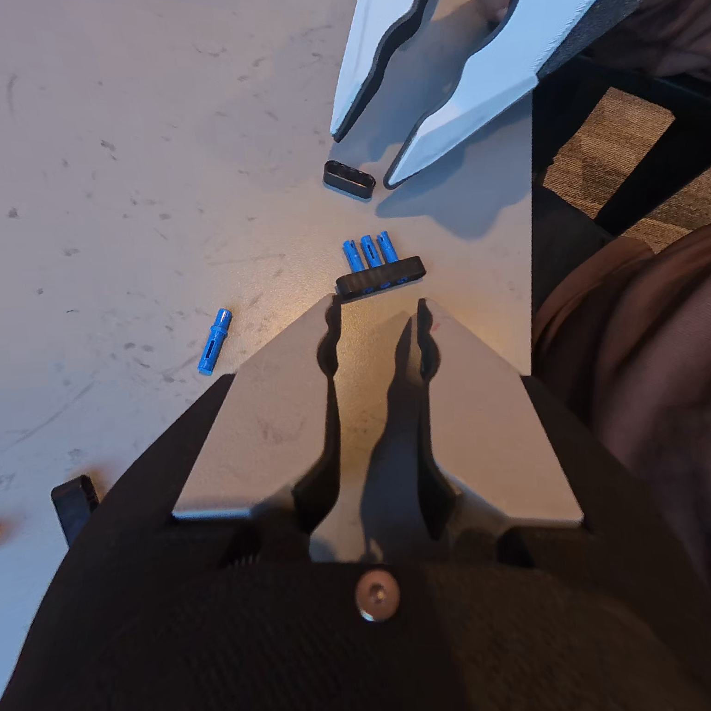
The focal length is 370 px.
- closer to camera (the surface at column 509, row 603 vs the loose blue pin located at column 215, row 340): The surface at column 509, row 603
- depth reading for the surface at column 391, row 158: 6.9 inches
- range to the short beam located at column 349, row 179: 6.3 inches
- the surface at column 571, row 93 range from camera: 26.1 inches
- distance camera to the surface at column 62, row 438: 5.2 inches
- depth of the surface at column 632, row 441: 7.0 inches
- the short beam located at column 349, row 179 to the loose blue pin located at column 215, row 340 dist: 3.5 inches
